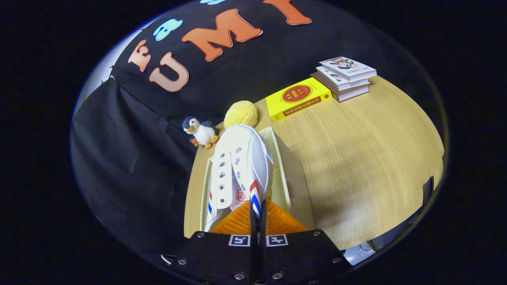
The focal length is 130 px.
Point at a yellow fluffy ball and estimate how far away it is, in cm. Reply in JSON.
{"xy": [242, 114], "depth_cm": 53.1}
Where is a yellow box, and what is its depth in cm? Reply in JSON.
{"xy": [307, 93], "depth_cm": 46.5}
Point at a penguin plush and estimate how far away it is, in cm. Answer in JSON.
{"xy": [203, 131], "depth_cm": 67.3}
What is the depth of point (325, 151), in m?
0.33
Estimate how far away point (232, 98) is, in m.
0.82
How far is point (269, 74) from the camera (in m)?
0.65
